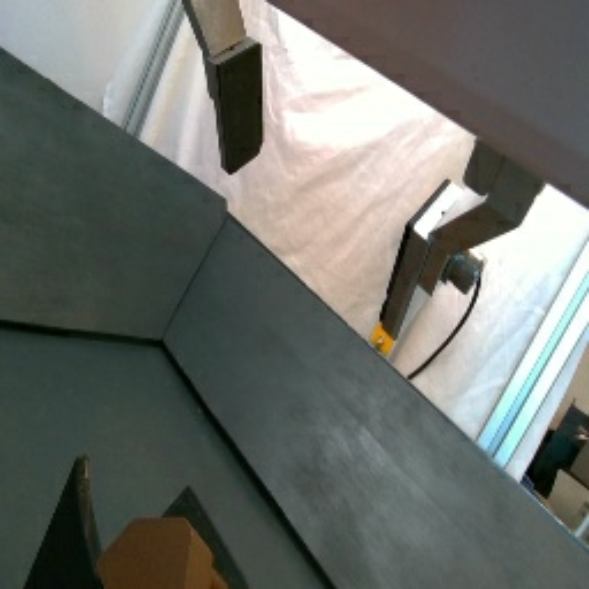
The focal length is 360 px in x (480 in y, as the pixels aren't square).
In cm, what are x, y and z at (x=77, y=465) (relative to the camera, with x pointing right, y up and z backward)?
(-11.5, -6.9, -19.5)

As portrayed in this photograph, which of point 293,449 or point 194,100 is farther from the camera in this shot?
point 194,100

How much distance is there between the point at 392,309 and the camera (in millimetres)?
137

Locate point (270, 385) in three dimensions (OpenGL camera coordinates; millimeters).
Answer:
(-21, -82, -444)

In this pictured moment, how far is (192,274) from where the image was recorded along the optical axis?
1.775ft

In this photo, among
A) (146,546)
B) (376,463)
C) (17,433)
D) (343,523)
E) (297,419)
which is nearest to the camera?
(146,546)

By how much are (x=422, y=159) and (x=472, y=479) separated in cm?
39.6

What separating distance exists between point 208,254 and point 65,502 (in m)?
0.401

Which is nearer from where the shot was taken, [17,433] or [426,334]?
[17,433]

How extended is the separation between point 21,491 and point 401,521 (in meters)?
0.325

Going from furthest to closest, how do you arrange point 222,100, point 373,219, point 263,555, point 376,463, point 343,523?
point 373,219, point 376,463, point 343,523, point 263,555, point 222,100

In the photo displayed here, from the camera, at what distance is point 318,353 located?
0.472 metres

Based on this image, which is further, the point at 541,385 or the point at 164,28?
the point at 164,28

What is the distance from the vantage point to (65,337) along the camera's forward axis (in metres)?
0.379

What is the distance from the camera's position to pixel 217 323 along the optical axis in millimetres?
496

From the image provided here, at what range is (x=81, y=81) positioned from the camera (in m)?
0.898

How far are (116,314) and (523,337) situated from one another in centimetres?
52.3

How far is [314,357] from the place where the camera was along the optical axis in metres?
0.467

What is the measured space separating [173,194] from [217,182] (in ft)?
0.885

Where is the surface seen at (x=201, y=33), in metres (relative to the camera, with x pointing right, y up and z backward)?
(-0.030, 0.068, -0.123)

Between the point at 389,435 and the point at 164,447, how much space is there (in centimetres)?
24.5

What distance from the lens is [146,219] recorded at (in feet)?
1.569

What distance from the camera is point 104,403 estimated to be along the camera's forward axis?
342 millimetres
